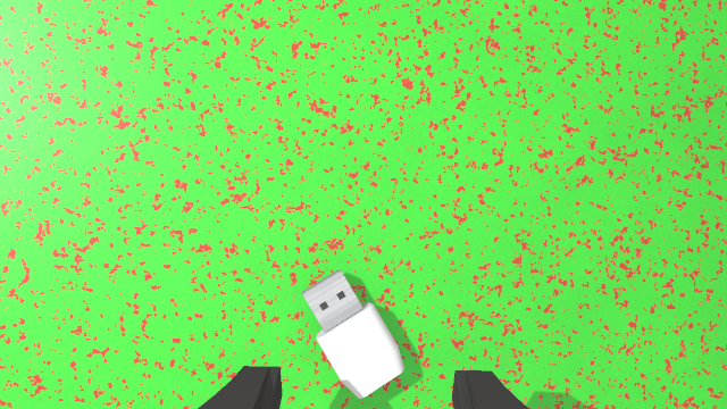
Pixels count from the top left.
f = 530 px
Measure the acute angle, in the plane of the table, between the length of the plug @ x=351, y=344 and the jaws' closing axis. 58°
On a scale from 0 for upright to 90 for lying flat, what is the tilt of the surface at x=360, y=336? 90°
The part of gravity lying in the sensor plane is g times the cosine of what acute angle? 81°
